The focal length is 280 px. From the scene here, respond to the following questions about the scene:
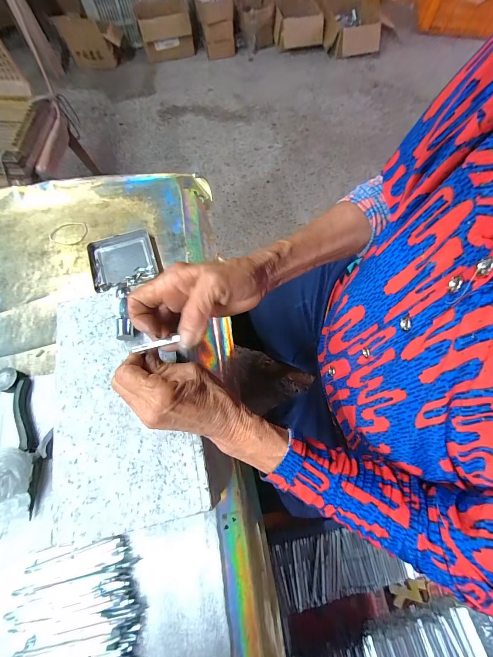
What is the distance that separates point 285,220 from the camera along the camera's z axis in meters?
1.164

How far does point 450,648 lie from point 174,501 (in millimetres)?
569

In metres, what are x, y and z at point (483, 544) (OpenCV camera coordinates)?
(0.146, 0.134, 0.174)

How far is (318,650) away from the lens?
45.2 centimetres

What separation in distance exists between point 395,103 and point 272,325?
1.643 metres

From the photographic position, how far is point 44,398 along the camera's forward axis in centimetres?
36.7

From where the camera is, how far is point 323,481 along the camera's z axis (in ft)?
0.777

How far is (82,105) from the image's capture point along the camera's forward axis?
1659mm

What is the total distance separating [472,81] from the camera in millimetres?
189

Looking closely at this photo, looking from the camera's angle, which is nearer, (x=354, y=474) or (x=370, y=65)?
(x=354, y=474)

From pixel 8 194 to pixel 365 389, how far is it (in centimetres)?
65.7

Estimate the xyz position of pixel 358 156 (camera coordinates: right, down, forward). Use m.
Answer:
(0.518, -0.793, 1.299)

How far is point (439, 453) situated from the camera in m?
0.206

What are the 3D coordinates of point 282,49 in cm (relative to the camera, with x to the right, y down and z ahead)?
(21.3, -165.2, 166.9)

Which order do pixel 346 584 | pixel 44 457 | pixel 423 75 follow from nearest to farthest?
pixel 44 457, pixel 346 584, pixel 423 75

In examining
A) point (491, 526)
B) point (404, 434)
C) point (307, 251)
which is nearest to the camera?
point (491, 526)

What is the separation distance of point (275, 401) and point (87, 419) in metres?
0.694

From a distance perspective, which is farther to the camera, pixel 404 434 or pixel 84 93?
pixel 84 93

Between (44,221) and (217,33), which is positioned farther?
(217,33)

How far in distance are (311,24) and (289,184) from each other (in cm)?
117.9

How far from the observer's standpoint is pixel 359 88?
1460mm

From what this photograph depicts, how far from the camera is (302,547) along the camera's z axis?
1.587ft

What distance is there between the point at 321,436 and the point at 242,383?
567 millimetres
